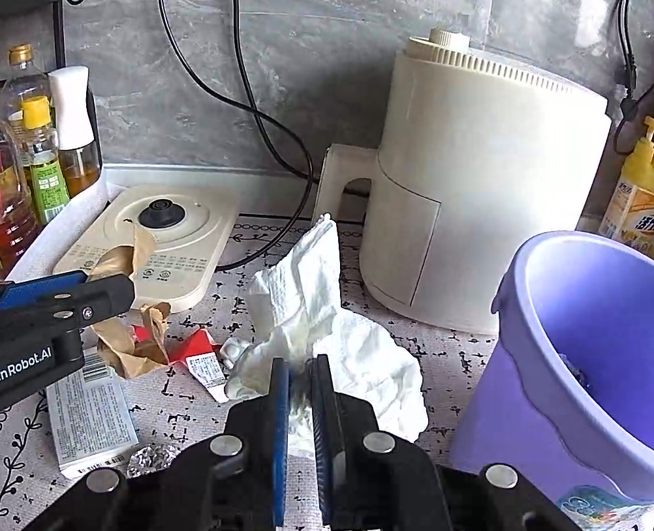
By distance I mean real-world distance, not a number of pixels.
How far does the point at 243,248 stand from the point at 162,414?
235mm

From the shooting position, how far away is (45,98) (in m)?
0.35

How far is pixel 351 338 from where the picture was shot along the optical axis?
143mm

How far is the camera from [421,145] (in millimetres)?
302

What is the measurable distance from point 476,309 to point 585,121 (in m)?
0.20

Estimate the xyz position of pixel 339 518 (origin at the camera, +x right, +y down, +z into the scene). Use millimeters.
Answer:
(3, 47, 64)

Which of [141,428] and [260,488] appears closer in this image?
[260,488]

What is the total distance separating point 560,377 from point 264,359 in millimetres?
117

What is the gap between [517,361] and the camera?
6.35 inches

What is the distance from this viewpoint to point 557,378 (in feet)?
0.45

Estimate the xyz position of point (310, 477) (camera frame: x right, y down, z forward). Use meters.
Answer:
(-0.009, 0.148, 0.254)

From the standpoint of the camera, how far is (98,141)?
0.47 m

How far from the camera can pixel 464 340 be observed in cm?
38.4

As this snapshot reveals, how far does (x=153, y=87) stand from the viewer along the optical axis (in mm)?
451

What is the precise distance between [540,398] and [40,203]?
0.53 metres

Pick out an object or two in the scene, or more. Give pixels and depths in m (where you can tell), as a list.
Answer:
- flat printed packet (89,413): 0.241 m
- soft white crumpled tissue (315,311): 0.143 m
- tall cream air fryer (478,181): 0.295 m
- lilac plastic bin (634,371)

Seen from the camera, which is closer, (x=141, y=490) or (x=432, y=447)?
(x=141, y=490)
